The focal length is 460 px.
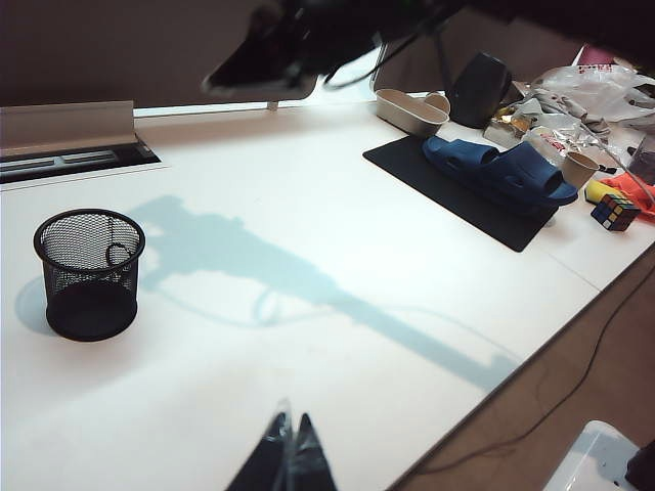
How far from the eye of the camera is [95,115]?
70.8 centimetres

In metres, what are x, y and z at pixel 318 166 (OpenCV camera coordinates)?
(-0.033, -0.151, 0.867)

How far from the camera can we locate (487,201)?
3.117 feet

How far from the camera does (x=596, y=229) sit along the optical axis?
994mm

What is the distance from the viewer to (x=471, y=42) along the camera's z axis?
1.296 metres

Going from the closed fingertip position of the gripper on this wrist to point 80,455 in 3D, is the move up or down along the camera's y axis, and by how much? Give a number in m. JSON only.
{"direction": "down", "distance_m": 0.129}

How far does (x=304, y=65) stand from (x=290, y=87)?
31 mm

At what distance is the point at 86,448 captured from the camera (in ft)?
1.240

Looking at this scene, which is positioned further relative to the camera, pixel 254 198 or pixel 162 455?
pixel 254 198

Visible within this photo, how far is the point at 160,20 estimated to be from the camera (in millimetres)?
717

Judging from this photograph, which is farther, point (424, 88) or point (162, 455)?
point (424, 88)

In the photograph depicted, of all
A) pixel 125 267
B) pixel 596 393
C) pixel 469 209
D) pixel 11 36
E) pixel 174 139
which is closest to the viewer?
pixel 125 267

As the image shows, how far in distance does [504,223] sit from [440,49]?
22.94 inches

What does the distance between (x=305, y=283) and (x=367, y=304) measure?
86 millimetres

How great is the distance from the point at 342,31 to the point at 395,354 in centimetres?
35.6

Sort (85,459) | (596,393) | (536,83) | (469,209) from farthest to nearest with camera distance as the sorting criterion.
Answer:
(536,83) → (596,393) → (469,209) → (85,459)

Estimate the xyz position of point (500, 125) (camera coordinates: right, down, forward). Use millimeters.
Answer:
(453, -335, 1284)

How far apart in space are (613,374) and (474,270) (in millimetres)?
1121

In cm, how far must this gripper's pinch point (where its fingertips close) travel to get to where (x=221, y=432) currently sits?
36.3

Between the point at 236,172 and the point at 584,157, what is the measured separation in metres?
0.749

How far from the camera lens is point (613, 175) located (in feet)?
4.176

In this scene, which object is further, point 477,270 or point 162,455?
point 477,270

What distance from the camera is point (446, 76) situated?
1.306 meters

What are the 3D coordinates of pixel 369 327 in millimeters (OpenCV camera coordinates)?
(42, 101, 577)

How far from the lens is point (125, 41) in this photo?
70.2 centimetres

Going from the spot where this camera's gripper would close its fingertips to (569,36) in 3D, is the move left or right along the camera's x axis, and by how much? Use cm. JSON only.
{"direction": "right", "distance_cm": 17.8}

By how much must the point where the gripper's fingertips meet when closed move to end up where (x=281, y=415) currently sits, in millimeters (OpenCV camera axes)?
(-43, 126, 356)
